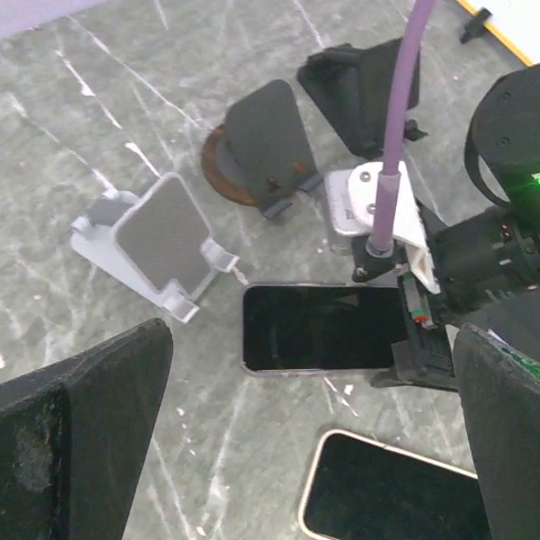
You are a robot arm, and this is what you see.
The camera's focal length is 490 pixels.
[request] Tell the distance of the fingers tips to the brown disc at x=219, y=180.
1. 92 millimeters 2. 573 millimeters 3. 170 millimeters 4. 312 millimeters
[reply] 4. 312 millimeters
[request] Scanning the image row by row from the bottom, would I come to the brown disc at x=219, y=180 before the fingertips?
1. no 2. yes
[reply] 1. no
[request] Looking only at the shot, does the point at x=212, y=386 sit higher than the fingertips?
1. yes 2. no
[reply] 2. no
